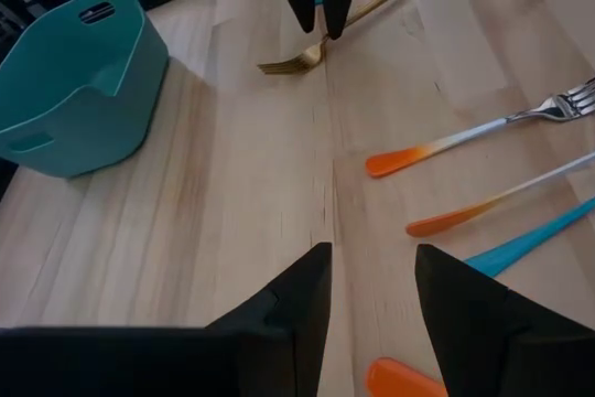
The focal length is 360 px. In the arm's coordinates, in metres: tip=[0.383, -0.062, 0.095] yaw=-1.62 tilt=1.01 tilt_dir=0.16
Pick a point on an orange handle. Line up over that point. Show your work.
Orange handle: at (406, 378)
Where the gripper would land: (426, 345)
Gap right in the picture ≈ -0.011 m
Gap up in the picture ≈ -0.016 m
Picture right, in the arm's axes = (cos(yaw), sin(yaw)) = (cos(-1.62), sin(-1.62)) = (-0.049, -0.999)
Picture up, in the arm's axes = (-sin(yaw), cos(yaw)) = (0.999, -0.049)
Move = gap right × picture right + gap up × picture up = -0.011 × (-0.049, -0.999) + (-0.016) × (0.999, -0.049) = (-0.015, 0.012) m
Target = tip + move = (0.383, -0.062) + (-0.015, 0.012) = (0.368, -0.050) m
Distance to move = √((-0.015)² + 0.012²) = 0.019 m
Lined up already (within 0.02 m)? 0.019 < 0.02, so yes
